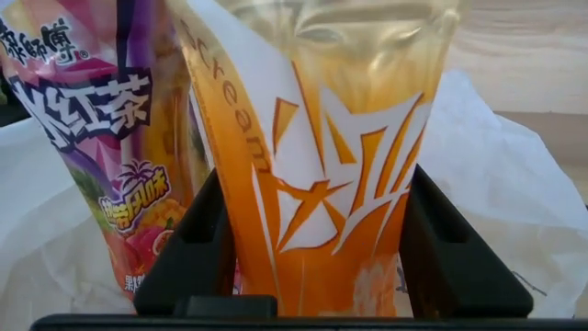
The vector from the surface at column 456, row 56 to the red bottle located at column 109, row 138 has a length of 376 mm.
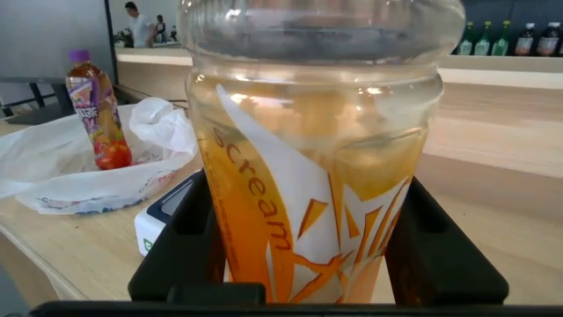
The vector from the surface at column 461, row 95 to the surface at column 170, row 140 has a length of 473 mm.
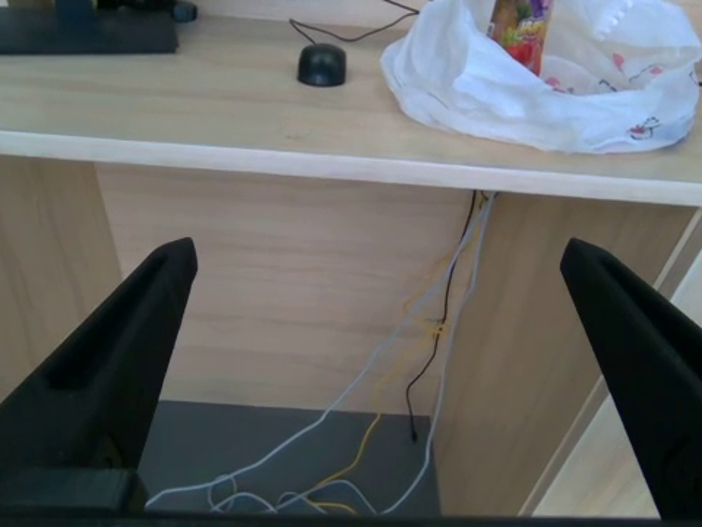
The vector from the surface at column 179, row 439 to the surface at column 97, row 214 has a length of 601 mm.
